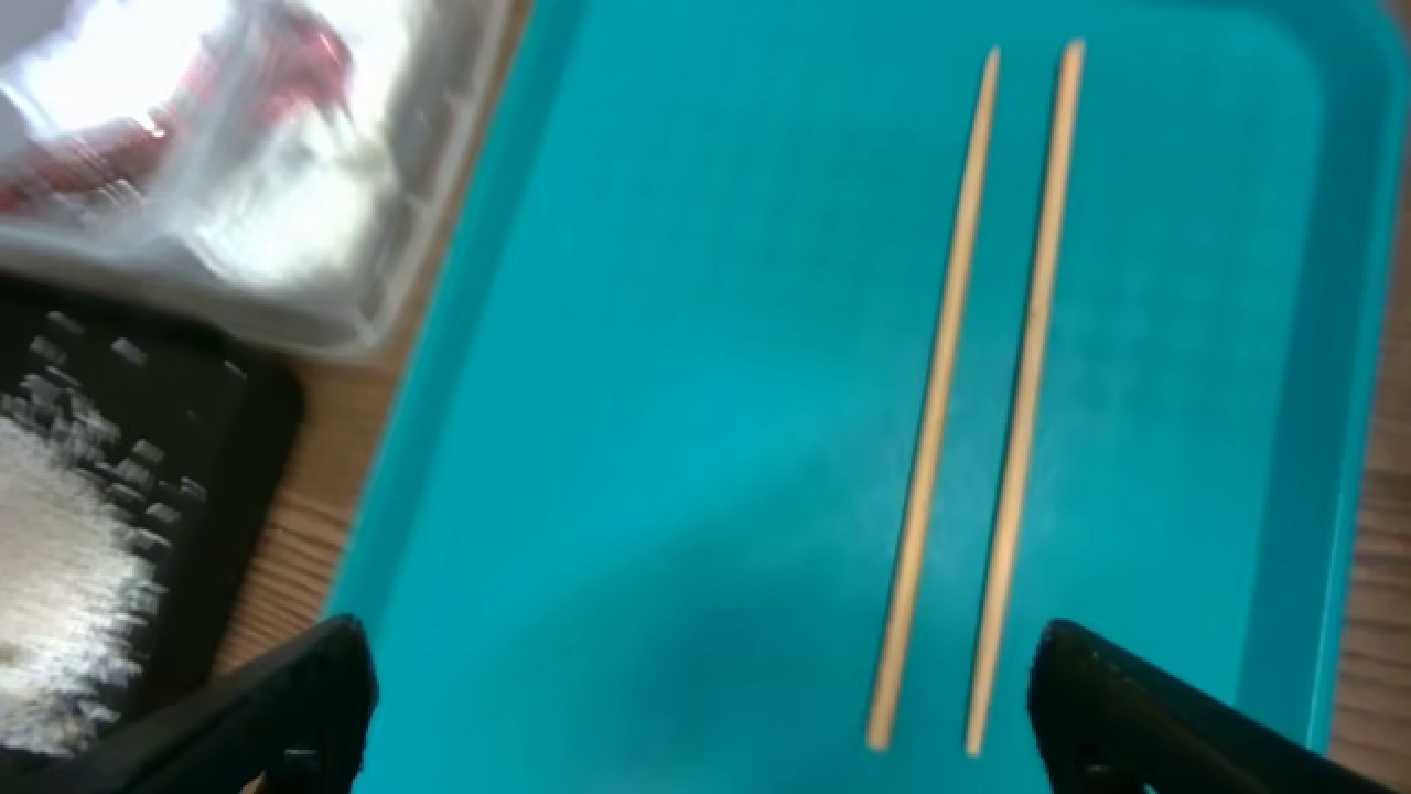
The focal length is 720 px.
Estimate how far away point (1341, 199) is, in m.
0.23
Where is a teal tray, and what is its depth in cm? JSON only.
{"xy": [662, 442], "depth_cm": 25.5}
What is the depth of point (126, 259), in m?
0.20
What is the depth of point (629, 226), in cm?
27.4
